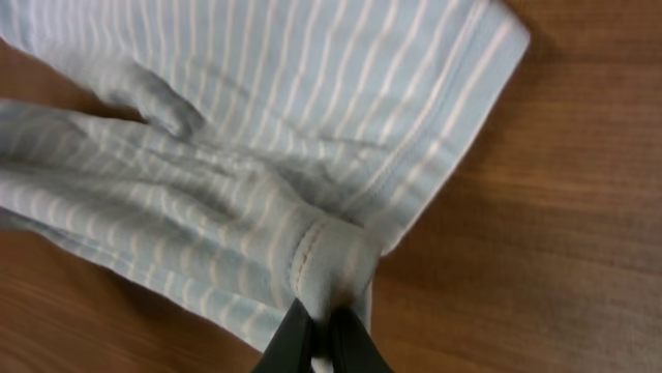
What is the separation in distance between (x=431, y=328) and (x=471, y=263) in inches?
1.59

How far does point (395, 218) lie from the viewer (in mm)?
147

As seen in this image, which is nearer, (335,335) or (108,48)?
(335,335)

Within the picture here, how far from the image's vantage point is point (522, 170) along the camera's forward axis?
0.129 m

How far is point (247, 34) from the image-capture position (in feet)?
0.503

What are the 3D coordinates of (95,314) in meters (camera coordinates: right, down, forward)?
(-0.191, 0.106, 0.273)

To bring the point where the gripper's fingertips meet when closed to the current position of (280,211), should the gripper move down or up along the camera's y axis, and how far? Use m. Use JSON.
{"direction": "up", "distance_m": 0.022}

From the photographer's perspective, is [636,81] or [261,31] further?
[261,31]

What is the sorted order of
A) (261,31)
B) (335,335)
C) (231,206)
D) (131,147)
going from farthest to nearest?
(131,147), (231,206), (261,31), (335,335)

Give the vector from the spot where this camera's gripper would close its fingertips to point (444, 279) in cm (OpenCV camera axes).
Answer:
(5.4, 0.8, 5.8)

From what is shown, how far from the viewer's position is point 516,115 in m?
0.125

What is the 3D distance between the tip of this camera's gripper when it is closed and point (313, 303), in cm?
0.9

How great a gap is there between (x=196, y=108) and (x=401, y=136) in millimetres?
110

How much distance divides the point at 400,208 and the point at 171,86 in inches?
5.38

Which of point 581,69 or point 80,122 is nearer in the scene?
point 581,69

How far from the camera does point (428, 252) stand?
15.2cm

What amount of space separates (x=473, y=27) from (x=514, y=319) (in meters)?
0.122

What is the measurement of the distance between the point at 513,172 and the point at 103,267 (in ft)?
0.913

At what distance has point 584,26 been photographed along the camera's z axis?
11.1 centimetres

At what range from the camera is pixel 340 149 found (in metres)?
0.151

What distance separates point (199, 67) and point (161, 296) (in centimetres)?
16.1

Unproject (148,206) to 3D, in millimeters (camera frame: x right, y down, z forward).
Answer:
(-105, 12, 196)

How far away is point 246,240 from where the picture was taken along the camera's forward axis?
169 millimetres

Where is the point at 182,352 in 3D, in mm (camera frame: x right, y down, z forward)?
(-106, 122, 243)

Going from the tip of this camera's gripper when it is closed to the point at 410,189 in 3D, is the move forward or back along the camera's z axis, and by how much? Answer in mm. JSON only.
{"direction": "forward", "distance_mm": 47}

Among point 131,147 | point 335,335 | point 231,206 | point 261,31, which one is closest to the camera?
point 335,335

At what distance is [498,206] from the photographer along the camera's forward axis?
5.36 inches
